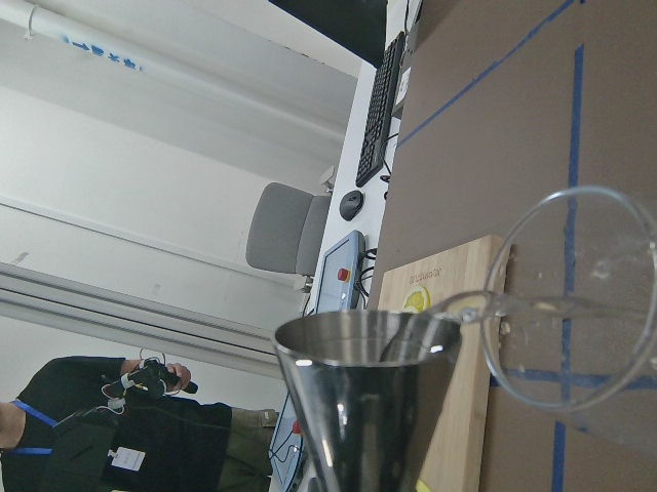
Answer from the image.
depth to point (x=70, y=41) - 93.4 in.
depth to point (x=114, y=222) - 99.5 in.
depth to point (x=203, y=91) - 100.7 in.
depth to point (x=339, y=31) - 37.2 in.
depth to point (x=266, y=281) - 107.6 in.
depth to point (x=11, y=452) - 56.7 in.
